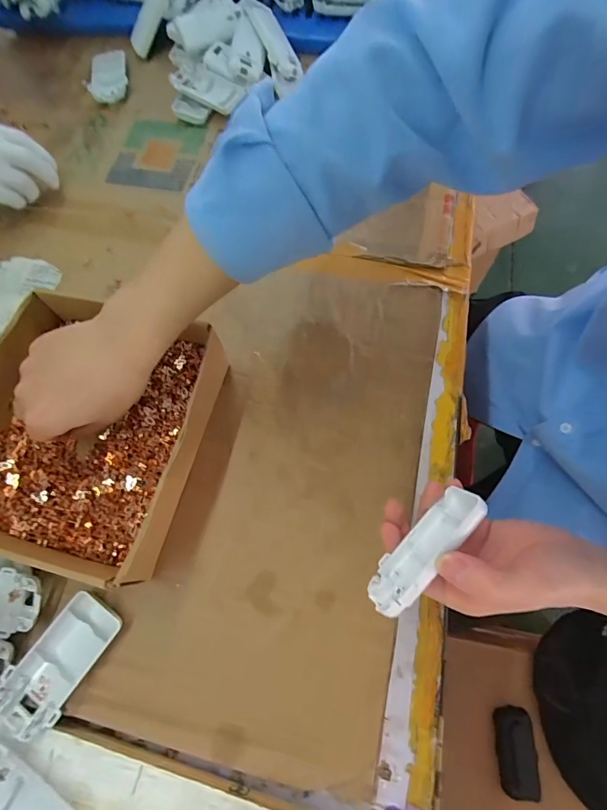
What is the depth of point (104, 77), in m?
0.534
